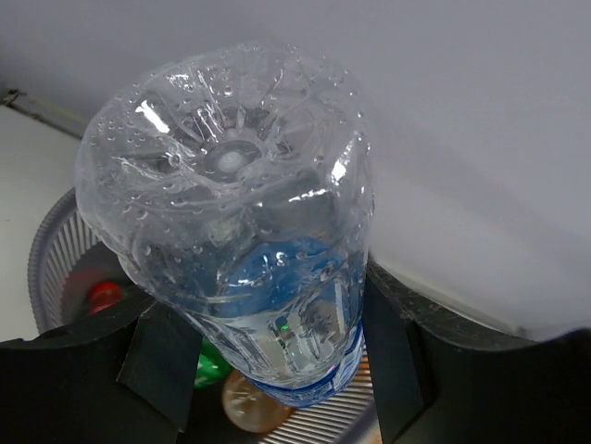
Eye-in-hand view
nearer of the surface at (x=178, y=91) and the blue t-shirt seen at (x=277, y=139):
Not in this picture.
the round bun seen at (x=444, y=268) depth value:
Not in frame.
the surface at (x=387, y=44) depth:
38 cm.
